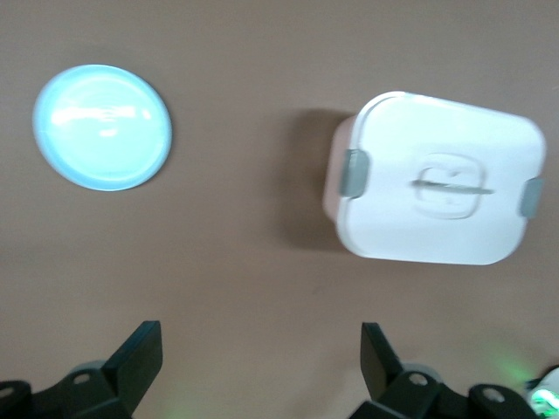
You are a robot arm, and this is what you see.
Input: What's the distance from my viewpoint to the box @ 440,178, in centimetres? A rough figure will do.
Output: about 50 cm
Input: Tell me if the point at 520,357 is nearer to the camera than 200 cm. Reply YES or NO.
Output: YES
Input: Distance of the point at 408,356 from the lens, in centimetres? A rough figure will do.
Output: about 75 cm
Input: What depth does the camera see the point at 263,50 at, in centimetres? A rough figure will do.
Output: about 55 cm
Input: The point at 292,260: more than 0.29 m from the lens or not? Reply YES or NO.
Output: YES
